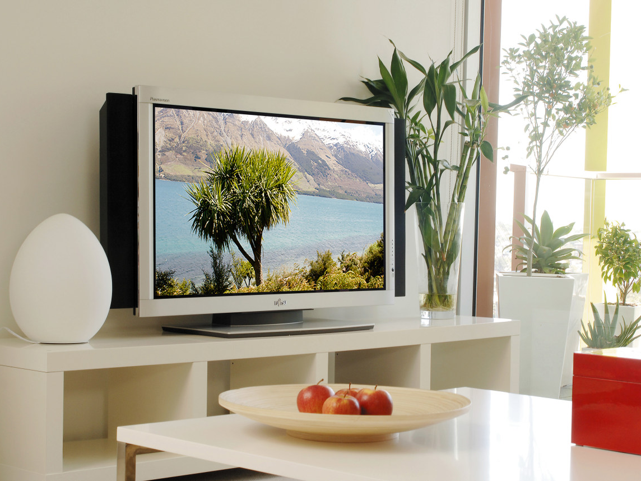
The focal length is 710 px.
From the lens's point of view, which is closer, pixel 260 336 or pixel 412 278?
pixel 260 336

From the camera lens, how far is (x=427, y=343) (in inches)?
109

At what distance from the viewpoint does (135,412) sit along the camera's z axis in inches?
94.4

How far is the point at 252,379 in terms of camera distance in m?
2.59

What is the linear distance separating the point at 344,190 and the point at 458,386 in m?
1.11

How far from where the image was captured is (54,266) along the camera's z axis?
207 centimetres

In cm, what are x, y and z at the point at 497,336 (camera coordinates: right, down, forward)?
(77, 42, 305)

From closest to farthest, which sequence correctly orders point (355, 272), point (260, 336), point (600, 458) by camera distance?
point (600, 458) → point (260, 336) → point (355, 272)

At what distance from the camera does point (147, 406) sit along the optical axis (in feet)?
7.69

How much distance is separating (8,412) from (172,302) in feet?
1.99

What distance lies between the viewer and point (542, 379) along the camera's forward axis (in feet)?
11.3

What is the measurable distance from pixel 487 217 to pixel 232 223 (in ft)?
5.68

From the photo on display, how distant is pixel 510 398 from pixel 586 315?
6.45ft

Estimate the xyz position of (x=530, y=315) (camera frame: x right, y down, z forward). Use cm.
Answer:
(104, 37, 349)

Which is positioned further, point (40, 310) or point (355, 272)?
point (355, 272)

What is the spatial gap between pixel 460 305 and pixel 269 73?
63.9 inches

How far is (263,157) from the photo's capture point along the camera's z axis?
8.65 ft

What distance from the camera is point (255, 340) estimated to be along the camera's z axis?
2337mm

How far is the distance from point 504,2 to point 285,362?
7.82 feet

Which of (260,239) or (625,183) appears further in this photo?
(625,183)

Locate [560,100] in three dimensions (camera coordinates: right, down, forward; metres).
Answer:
(1.15, -0.67, 3.36)

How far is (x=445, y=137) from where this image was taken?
144 inches

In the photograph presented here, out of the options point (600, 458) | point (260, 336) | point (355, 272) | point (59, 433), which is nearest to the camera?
point (600, 458)
